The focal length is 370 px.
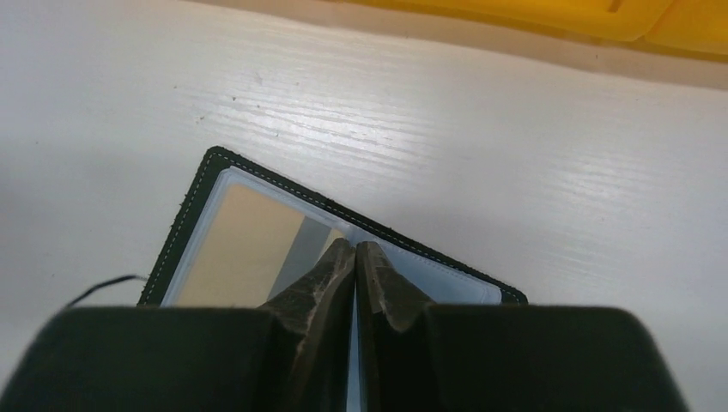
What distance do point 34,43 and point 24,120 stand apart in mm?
36

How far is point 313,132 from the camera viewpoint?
0.17 meters

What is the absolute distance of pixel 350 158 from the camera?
6.64 inches

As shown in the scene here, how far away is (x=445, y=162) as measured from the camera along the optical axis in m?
0.17

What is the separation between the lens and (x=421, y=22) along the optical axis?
6.51 inches

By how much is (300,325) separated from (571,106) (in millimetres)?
158

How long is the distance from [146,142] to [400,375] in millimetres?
168

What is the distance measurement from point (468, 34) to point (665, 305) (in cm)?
15.2

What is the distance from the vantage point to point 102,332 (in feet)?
0.11

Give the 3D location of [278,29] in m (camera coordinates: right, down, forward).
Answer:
(-0.038, -0.080, 0.168)

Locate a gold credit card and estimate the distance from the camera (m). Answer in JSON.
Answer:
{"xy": [236, 253], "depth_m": 0.170}

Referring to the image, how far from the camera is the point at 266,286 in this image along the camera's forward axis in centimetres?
16.9

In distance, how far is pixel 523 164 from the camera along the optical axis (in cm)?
16.6

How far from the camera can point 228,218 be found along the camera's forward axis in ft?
0.56

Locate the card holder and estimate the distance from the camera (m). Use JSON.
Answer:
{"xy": [446, 276], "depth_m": 0.168}

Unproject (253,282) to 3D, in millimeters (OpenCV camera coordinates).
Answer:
(-49, 36, 169)
